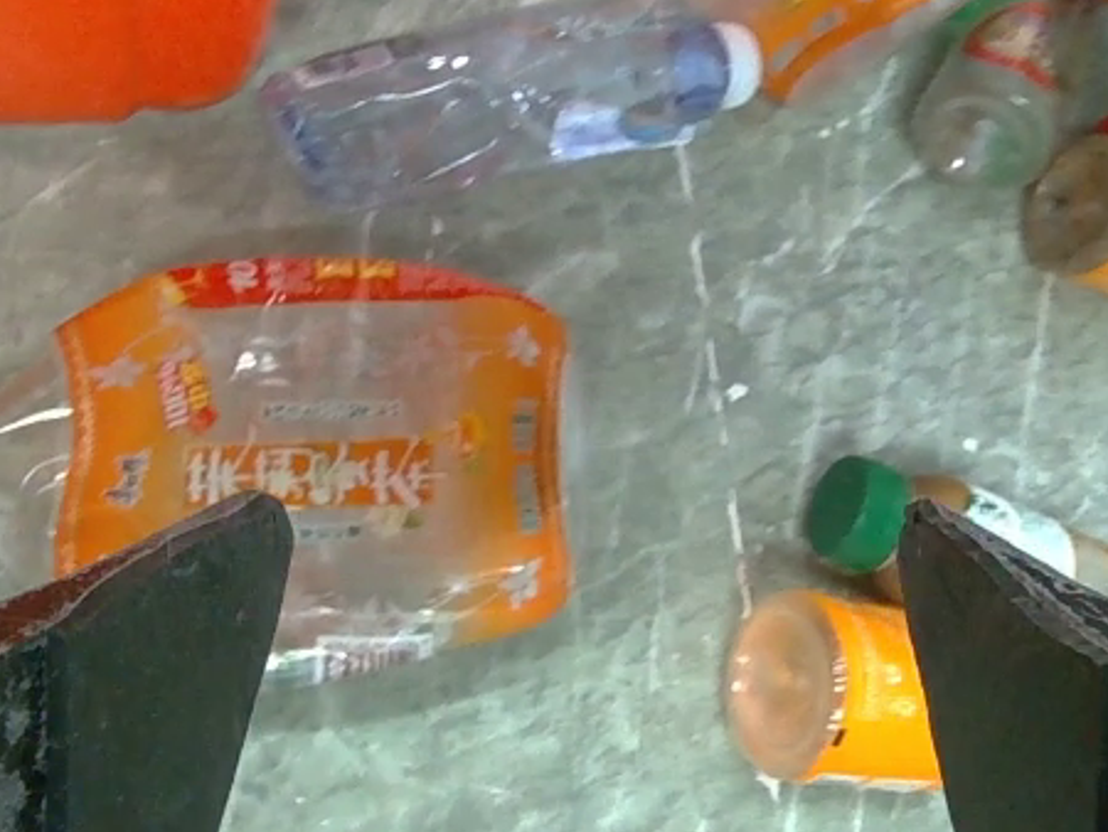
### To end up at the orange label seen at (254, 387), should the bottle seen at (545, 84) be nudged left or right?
Left

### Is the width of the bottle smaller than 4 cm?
No

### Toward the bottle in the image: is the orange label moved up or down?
Up

